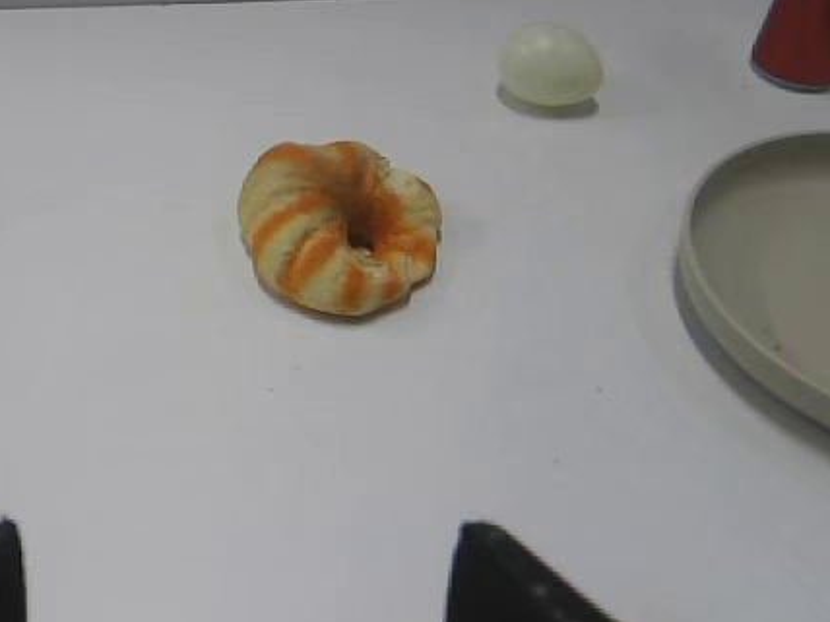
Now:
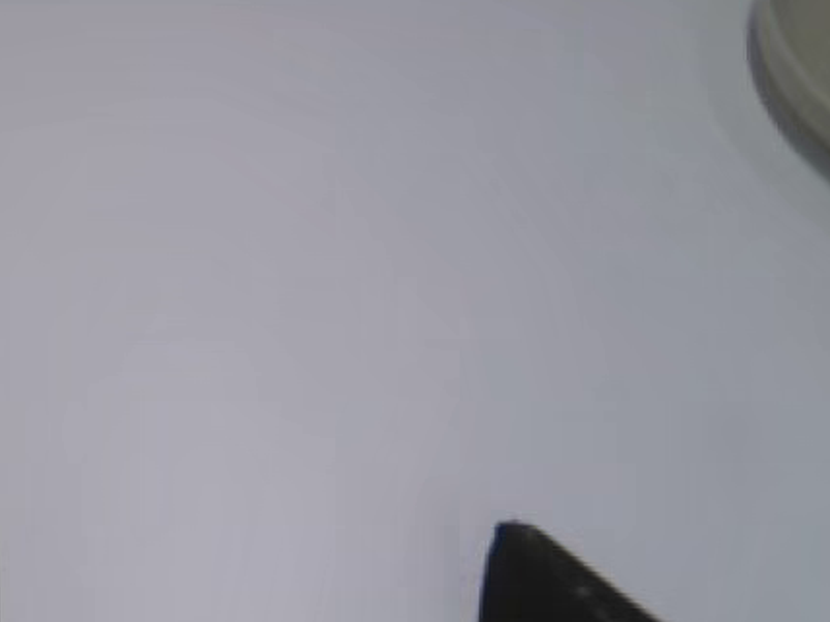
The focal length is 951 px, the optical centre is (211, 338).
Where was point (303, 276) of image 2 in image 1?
[279, 412]
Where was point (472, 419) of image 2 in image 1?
[433, 562]
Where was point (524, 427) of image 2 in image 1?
hidden
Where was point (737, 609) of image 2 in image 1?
out of view
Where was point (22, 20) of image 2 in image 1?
[36, 160]
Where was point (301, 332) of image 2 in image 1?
[274, 464]
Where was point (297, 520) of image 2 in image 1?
out of view
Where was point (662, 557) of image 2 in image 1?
out of view
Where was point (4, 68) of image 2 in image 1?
[15, 201]
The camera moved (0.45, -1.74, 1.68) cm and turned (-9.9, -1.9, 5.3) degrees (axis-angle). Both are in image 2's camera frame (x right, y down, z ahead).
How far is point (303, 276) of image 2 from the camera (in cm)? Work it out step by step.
Same point in image 1: (279, 412)
Lens distortion: small
Without the rotation = (279, 412) rotated by (9.9, 1.9, -5.3) degrees = (310, 239)
Shift in y = 239 - 276 = -37 px
Pixels from centre = 239 - 338 = -99 px
Depth = (focal length * move down - pixels from centre * move ahead) / shift = (951 * (-1.74) - (-99) * 1.68) / (-37) = (-1654.74 - (-166.32)) / (-37) = -1488.42 / (-37) = 40.2 cm
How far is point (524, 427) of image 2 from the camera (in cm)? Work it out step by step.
Same point in image 1: hidden, so can't triangulate
Depth: about 35.6 cm
